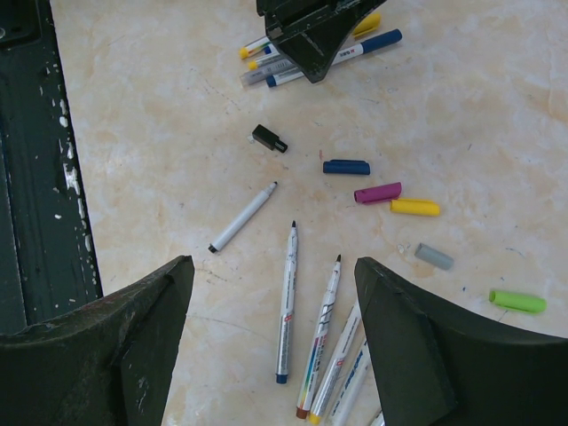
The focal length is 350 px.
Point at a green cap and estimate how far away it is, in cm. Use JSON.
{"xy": [519, 302], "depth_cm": 28.8}
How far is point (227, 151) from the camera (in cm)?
32.9
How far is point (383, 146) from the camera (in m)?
0.327
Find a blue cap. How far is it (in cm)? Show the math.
Location: (335, 166)
Edge pixels: (323, 167), (369, 167)
Apparent span = 369 - 323 = 46 px
True span: about 4.1 cm
Depth = focal length * true span / apparent span = 350 * 4.1 / 46 = 31.2 cm
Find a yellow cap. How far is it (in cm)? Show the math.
Location: (422, 208)
Edge pixels: (390, 205), (439, 208)
Apparent span = sqrt((439 - 390)^2 + (208 - 205)^2) = 49 px
True span: about 4.2 cm
Depth = focal length * true span / apparent span = 350 * 4.2 / 49 = 30.0 cm
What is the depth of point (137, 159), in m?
0.329
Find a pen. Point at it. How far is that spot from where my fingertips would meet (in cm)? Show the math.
Where the fingertips would meet: at (275, 263), depth: about 14.9 cm
Pen: at (251, 209), depth: about 31.0 cm
Ahead = object depth - fingertip depth = 31.0 - 14.9 = 16.1 cm
Right of the fingertips: about -2.5 cm
Down from the fingertips: about -2.6 cm
Total distance = sqrt(ahead^2 + right^2 + down^2) = sqrt(16.1^2 + (-2.5)^2 + (-2.6)^2) = 16.5 cm
